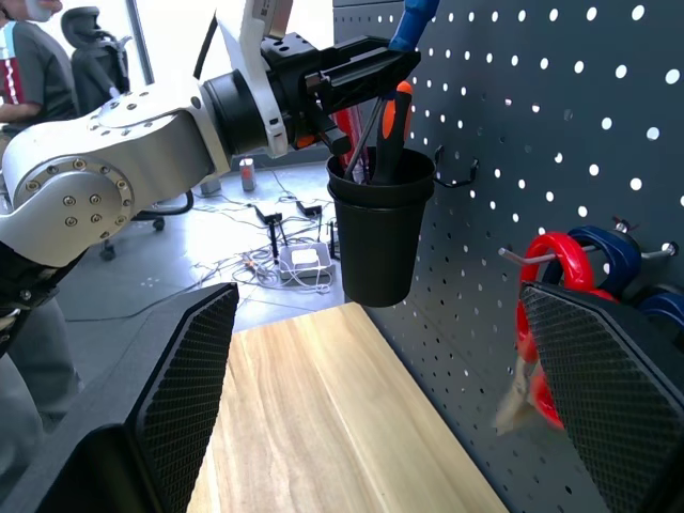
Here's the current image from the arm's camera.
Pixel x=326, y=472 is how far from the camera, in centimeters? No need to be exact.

Estimated at 40 cm.

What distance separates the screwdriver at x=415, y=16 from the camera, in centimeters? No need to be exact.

Maybe 25 cm.

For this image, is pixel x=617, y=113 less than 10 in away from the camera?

Yes.

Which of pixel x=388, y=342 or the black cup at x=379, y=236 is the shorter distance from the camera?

The black cup at x=379, y=236 is closer to the camera.

